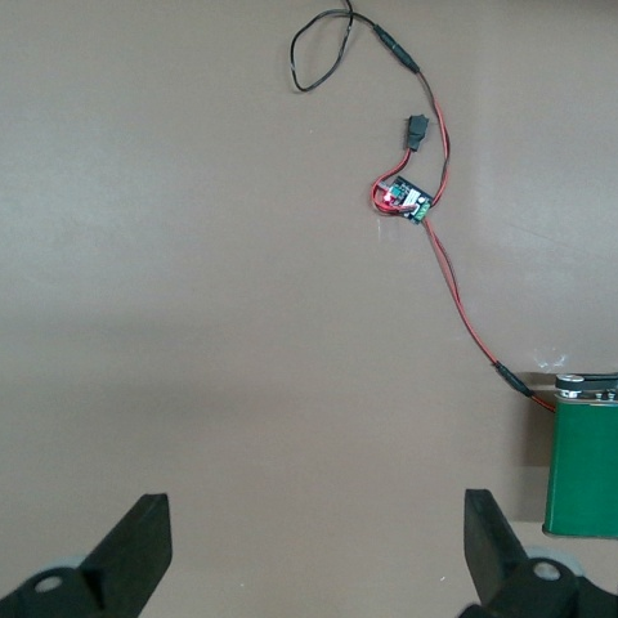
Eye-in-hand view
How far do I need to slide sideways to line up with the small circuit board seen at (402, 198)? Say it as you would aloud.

seven centimetres right

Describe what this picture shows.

A small circuit board with wires and connectors lies on a plain greyish-beige surface, with a boxy object at the right edge and two dark gripper fingers at the bottom.

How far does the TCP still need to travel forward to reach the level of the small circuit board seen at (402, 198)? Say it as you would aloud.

forty-one centimetres

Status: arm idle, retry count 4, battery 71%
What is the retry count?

4

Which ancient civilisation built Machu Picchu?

The Inca

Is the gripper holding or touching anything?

No, its fingers are open with nothing between them.

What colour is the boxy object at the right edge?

Green

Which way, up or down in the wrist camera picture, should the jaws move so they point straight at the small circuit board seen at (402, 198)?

up

